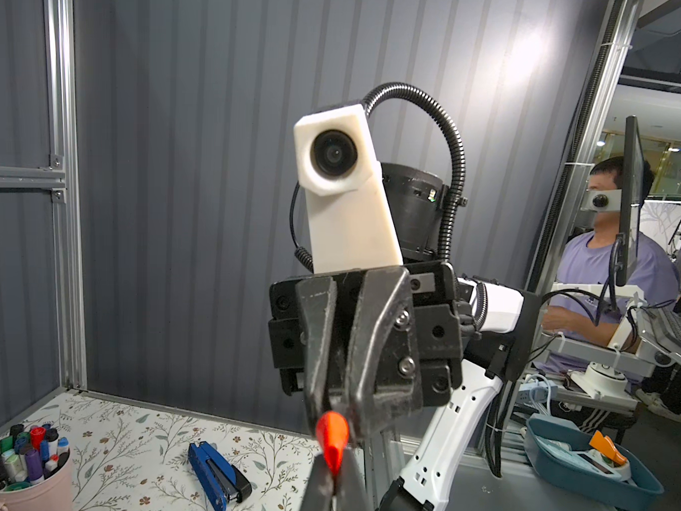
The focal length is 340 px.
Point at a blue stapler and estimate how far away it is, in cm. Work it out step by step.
Pixel: (224, 483)
Edges: (201, 442), (233, 498)
Size in pixels = √((233 − 201)² + (498 − 442)²) = 64 px
Physical size ≈ 12.1 cm
Distance from the camera = focal length × physical size ÷ size in pixels = 340 × 12.1 ÷ 64 = 64.3 cm
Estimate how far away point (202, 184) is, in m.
0.71
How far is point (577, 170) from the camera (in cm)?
63.1
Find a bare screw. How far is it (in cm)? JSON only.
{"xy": [404, 365], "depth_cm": 14.0}
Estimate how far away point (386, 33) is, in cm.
62.4
